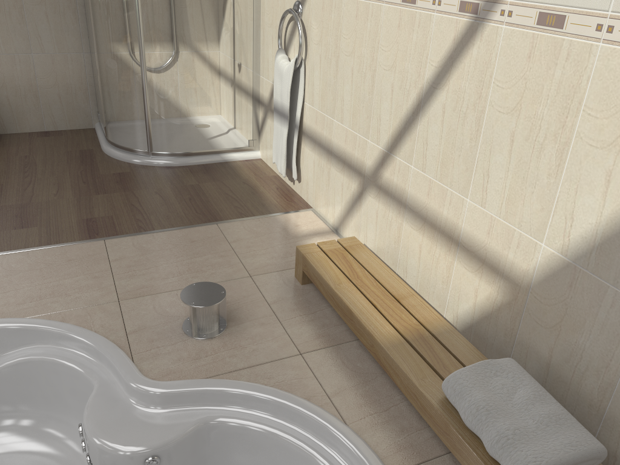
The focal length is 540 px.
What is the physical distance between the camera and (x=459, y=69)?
1601 mm

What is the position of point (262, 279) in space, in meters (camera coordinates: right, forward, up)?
(-0.19, 2.12, -0.18)

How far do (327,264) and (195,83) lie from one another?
5.22ft

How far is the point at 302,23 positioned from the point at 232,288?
1323 mm

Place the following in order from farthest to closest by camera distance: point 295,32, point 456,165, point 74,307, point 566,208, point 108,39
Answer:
1. point 108,39
2. point 295,32
3. point 74,307
4. point 456,165
5. point 566,208

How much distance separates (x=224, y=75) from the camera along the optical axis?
10.1 ft

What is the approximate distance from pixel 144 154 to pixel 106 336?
5.44 feet

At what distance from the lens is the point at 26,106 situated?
350 cm

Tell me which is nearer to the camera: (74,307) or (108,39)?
(74,307)

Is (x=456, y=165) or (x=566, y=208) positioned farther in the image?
(x=456, y=165)

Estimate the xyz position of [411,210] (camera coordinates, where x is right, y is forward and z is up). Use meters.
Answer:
(0.37, 1.94, 0.08)

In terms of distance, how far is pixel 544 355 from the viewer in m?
1.46

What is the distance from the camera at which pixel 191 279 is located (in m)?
2.09

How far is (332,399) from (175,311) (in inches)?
26.5

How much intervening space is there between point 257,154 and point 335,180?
1.02 meters

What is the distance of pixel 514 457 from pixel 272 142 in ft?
7.63

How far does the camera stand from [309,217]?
104 inches

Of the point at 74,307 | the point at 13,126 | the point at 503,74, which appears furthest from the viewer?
the point at 13,126

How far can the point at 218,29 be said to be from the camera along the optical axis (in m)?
2.95

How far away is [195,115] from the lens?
3107 millimetres

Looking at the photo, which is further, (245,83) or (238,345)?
(245,83)

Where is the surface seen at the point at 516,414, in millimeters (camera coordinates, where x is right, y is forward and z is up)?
(484, 1257, -426)

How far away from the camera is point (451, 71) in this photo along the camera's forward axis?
1634 millimetres
